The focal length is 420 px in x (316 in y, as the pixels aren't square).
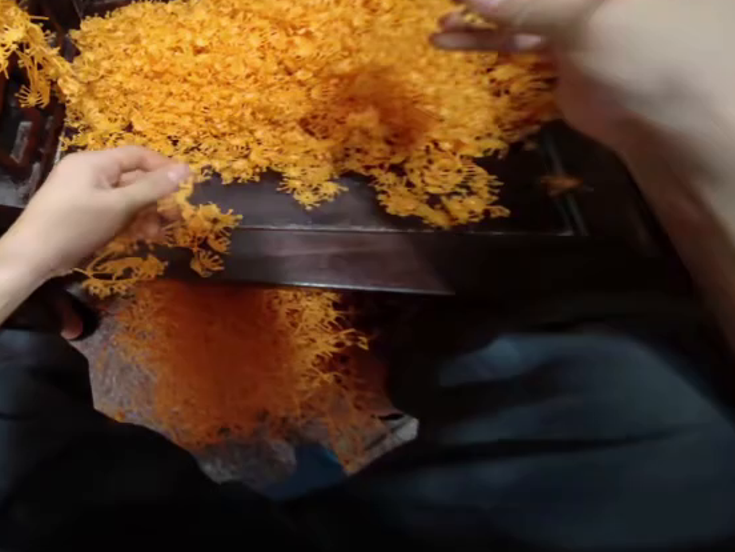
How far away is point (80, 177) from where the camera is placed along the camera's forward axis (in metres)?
0.19

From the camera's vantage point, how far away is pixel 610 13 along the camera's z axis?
21.2cm

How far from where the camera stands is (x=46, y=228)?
18.1 centimetres

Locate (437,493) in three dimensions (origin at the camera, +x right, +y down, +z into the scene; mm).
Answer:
(32, 189, 405)

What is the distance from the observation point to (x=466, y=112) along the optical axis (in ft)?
1.64

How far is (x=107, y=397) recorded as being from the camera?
67.4cm

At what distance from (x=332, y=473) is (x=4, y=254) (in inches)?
24.29

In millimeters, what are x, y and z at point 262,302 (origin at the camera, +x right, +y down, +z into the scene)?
(-110, 53, 580)

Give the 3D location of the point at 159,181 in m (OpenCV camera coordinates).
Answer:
(-0.100, -0.066, 0.226)

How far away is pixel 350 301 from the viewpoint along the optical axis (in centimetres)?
67.4

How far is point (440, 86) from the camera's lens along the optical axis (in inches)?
18.12

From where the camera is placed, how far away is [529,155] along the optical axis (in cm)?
54.5

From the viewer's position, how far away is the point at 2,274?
0.18m
